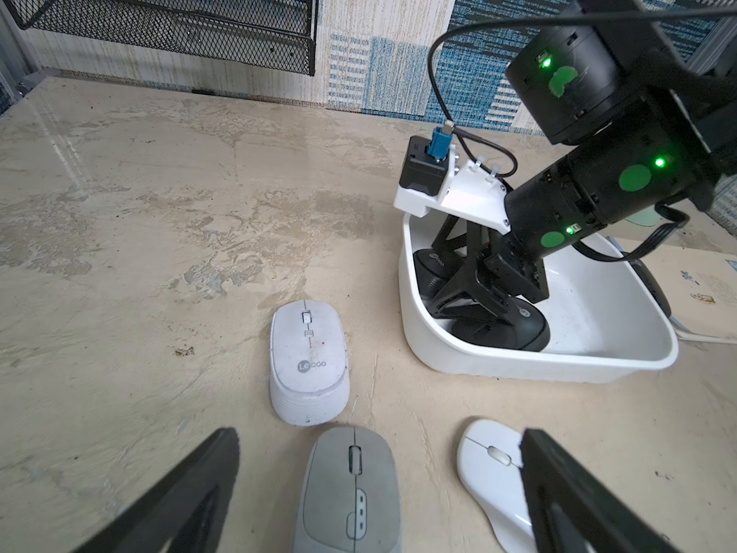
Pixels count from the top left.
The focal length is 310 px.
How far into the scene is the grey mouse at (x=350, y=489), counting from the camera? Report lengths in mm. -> 182
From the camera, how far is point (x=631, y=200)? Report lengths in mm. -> 170
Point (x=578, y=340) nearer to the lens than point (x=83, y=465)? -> nope
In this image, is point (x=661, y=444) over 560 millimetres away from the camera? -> nope
